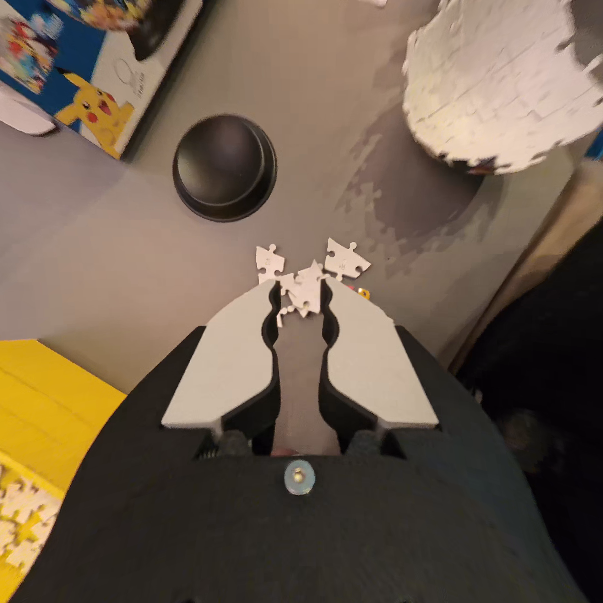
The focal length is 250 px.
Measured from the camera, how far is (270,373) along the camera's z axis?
75mm

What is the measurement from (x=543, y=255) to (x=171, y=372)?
11.14 inches

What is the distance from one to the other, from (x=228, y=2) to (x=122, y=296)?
0.889 feet

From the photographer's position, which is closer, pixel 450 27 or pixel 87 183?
pixel 450 27

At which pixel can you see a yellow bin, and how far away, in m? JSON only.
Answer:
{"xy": [48, 408], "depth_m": 0.167}

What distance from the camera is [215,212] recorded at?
213mm

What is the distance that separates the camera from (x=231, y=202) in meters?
0.207

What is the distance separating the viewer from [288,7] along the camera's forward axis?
214mm

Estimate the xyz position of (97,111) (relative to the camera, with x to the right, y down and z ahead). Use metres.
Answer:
(-0.150, -0.139, 0.186)

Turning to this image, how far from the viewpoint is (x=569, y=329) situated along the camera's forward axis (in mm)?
123

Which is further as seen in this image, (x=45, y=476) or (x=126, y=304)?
(x=126, y=304)

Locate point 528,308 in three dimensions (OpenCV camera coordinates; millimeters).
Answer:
(137, 4, 153)

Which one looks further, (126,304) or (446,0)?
(126,304)

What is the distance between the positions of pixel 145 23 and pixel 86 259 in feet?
0.617

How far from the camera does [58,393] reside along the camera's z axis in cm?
18.3

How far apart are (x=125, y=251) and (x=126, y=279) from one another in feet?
0.083

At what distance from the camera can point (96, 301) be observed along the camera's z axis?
0.228 m

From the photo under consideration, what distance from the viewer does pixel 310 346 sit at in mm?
215

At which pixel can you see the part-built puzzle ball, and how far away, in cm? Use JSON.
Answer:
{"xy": [489, 81], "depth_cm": 19.1}
